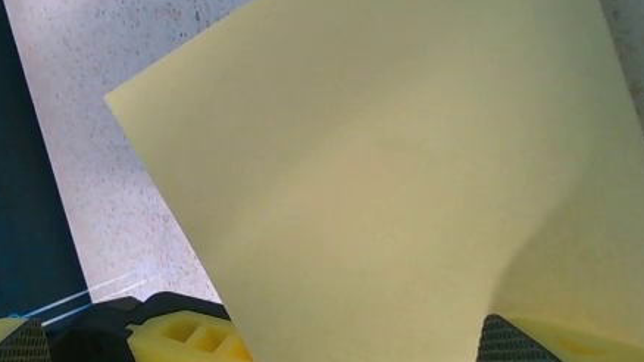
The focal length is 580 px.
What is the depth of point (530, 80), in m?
0.095
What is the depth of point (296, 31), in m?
0.092
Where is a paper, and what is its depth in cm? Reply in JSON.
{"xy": [394, 152], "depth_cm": 9.4}
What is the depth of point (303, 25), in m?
0.092
